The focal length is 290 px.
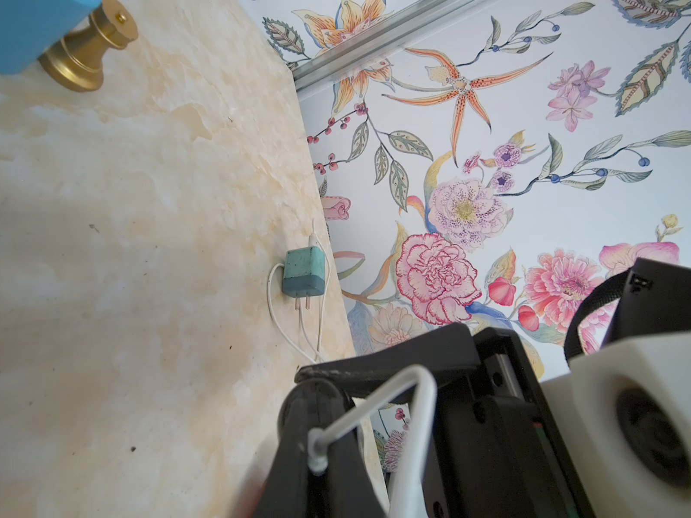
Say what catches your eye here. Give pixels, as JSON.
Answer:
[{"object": "cord", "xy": [419, 372]}]

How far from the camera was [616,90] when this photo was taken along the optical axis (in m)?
0.466

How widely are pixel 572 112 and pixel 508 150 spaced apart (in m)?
0.097

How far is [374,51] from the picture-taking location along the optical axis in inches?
21.22

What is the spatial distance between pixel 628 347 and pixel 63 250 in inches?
7.81

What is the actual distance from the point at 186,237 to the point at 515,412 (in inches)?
8.04

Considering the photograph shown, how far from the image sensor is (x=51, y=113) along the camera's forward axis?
0.128m

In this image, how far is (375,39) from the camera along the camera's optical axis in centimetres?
52.6

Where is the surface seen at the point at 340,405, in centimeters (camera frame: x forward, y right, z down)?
(9.1, -0.2, 4.2)

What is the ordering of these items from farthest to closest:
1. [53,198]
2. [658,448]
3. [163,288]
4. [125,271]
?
1. [163,288]
2. [125,271]
3. [53,198]
4. [658,448]

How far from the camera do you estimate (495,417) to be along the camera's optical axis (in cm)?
11.9

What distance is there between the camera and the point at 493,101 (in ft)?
1.663

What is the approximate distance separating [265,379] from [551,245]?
0.474 metres

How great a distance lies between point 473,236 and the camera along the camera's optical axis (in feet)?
1.700

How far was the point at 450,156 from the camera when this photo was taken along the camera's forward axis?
0.525 m

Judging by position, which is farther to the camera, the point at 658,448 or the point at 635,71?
the point at 635,71

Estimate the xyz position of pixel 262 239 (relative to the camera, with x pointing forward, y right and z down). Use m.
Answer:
(0.294, -0.087, -0.019)

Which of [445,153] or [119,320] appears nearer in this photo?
[119,320]
